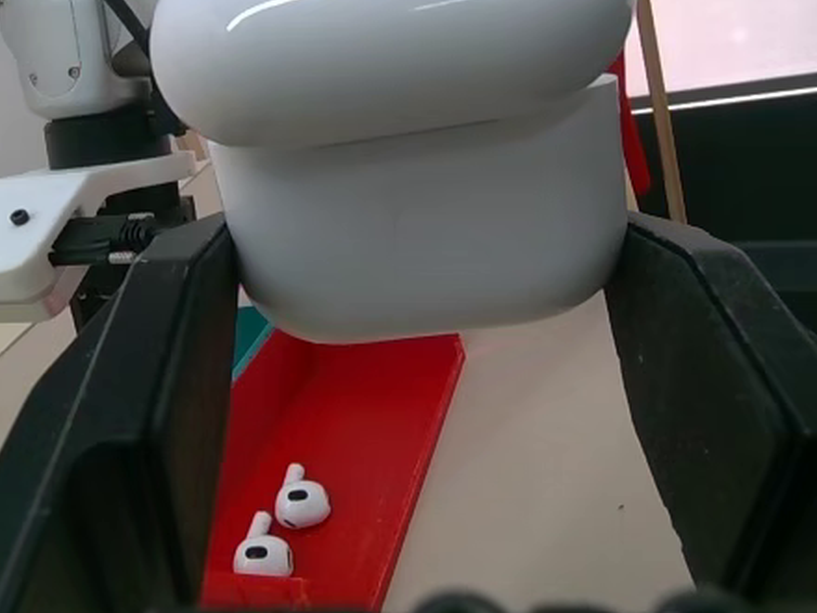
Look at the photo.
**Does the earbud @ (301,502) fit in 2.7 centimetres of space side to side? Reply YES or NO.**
YES.

